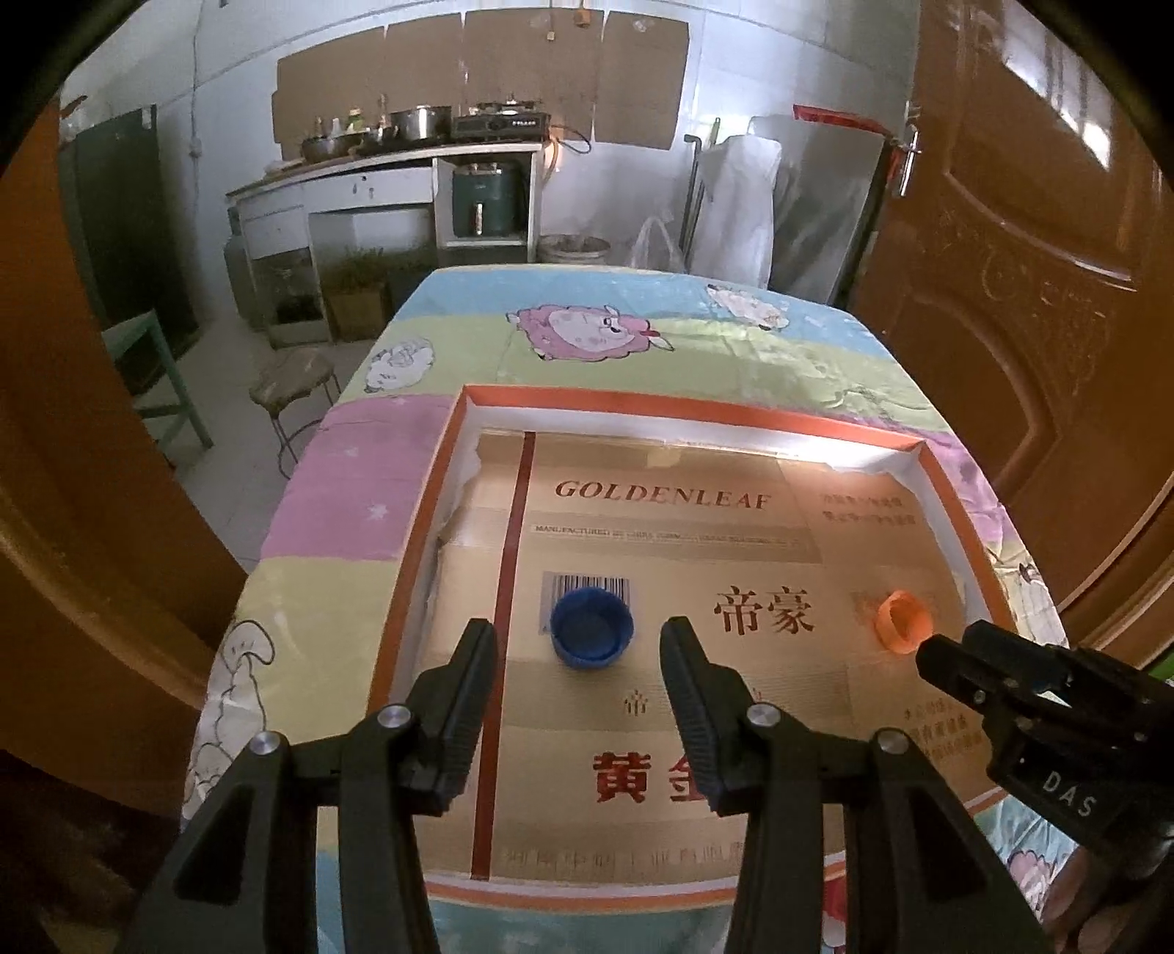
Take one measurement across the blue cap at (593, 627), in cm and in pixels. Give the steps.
Actual size ≈ 3.1 cm
Edges: (550, 627), (633, 627)
Size in the image = 633 - 550 = 83 px
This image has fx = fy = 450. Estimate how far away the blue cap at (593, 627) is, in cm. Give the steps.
Distance = focal length · actual size / size in the image = 450 · 3.1 / 83 = 16.8 cm
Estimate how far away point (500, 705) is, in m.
0.152
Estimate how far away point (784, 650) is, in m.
0.170
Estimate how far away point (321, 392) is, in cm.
128.3
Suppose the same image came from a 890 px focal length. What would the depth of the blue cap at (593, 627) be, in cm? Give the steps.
Distance = focal length · actual size / size in the image = 890 · 3.1 / 83 = 33.2 cm
